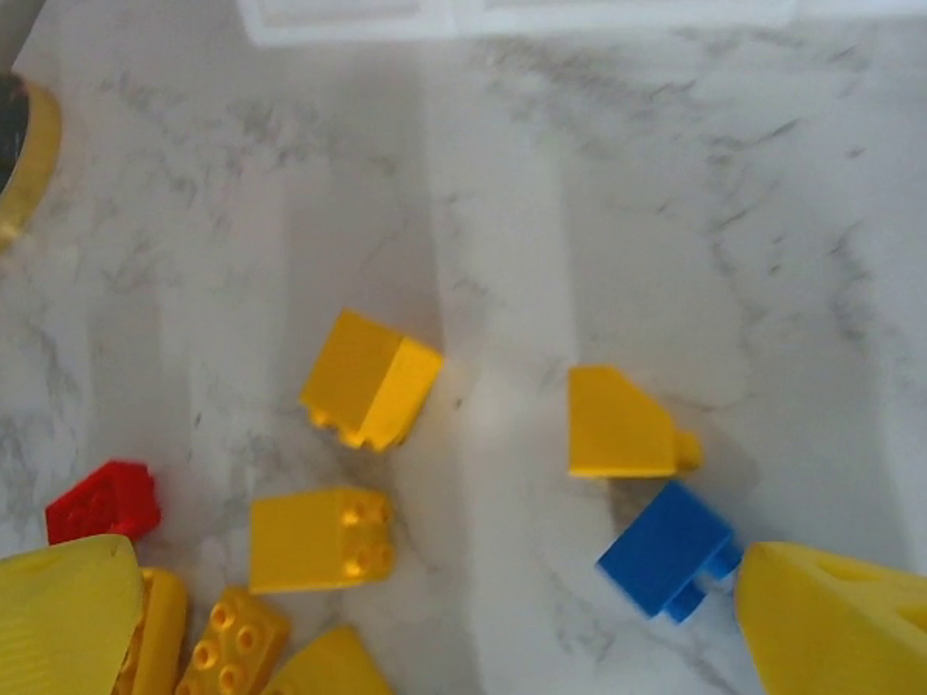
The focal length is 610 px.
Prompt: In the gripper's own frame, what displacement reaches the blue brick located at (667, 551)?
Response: Right 5.9 cm; down 4.4 cm; forward 5.0 cm.

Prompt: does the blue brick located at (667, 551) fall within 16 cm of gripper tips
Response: Yes.

